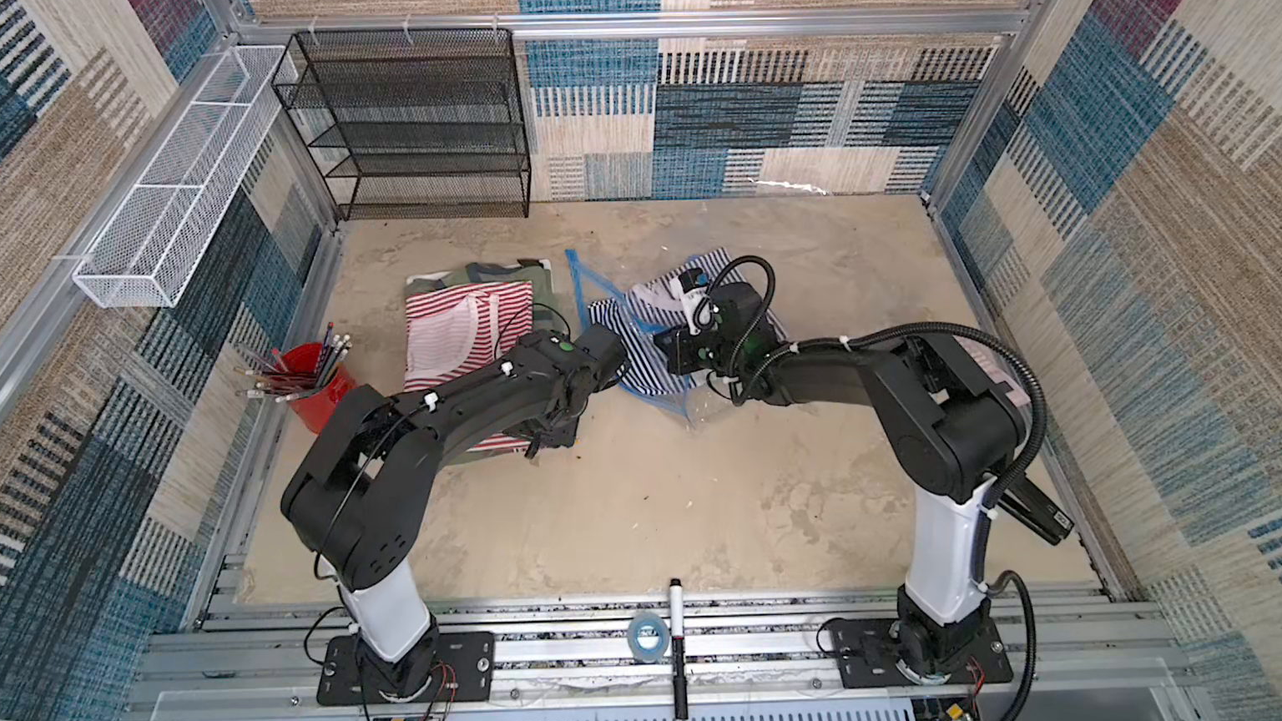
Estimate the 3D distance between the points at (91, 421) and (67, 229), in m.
0.21
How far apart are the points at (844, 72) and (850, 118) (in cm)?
10.0
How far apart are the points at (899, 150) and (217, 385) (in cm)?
120.5
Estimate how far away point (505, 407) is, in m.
0.57
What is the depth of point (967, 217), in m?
1.18
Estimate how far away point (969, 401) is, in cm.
55.4
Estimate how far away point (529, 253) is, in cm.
115.1
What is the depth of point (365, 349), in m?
1.04
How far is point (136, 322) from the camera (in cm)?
76.0
